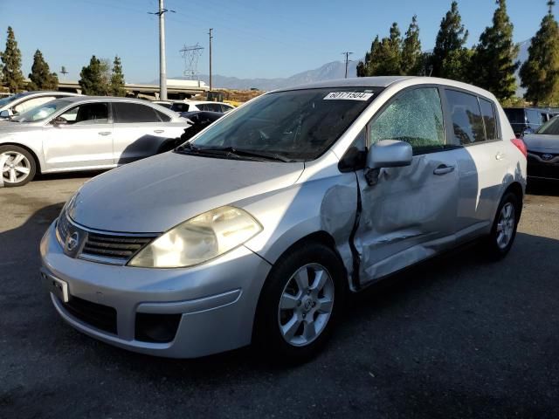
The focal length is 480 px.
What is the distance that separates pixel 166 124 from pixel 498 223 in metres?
6.50

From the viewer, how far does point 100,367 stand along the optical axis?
104 inches

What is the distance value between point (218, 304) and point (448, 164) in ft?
7.30

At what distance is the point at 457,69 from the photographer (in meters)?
30.2

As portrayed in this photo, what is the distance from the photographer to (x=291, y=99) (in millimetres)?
3711

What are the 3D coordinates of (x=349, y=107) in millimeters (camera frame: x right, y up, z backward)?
(469, 679, -3213)

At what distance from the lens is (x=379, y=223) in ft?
10.1

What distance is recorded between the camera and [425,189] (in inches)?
134

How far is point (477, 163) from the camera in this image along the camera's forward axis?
3.98 metres

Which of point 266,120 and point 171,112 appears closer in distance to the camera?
point 266,120

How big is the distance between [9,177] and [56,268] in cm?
613

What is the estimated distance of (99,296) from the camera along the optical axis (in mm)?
2281

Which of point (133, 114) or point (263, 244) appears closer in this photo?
point (263, 244)

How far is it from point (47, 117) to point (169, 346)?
6982mm

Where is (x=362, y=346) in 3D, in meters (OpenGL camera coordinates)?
(0.51, -0.83, -2.93)

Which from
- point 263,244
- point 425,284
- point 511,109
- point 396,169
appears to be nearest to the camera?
point 263,244

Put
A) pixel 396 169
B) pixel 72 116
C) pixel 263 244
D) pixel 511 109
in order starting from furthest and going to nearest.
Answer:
pixel 511 109
pixel 72 116
pixel 396 169
pixel 263 244

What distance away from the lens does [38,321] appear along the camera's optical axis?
10.3 ft

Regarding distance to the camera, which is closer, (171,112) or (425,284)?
(425,284)

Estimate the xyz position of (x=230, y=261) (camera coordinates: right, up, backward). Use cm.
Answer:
(-23, -24, -226)

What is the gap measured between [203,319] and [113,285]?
45 centimetres

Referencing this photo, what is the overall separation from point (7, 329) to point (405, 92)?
10.1ft

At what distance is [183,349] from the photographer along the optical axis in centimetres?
226
